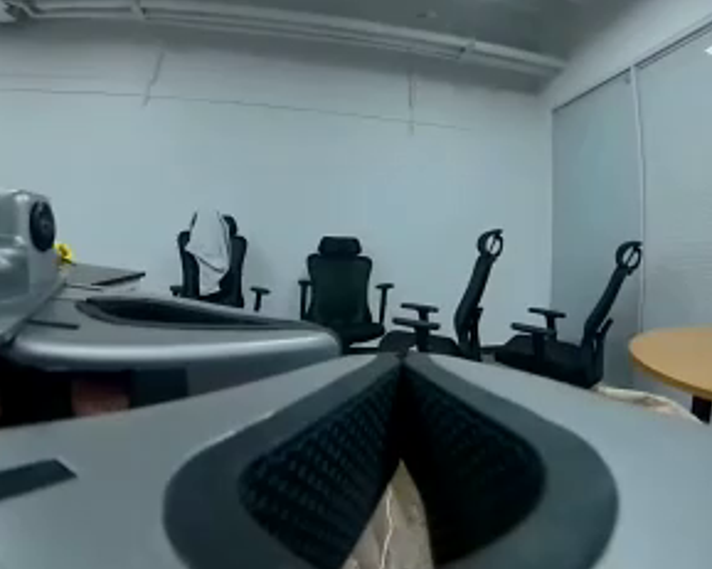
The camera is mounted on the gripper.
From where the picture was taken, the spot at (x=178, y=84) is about 2.84m away.
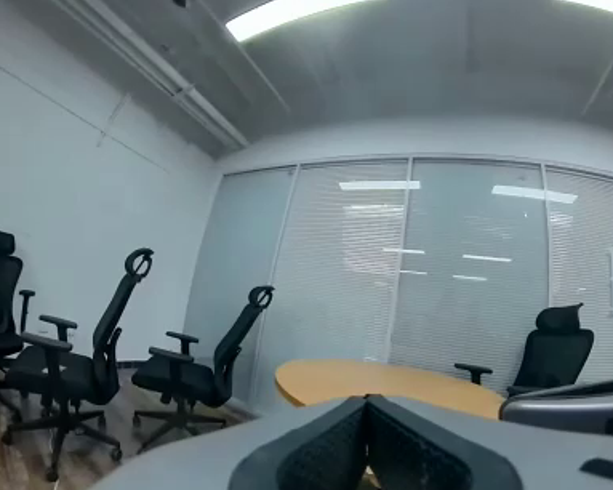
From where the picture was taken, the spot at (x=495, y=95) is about 1.60m away.
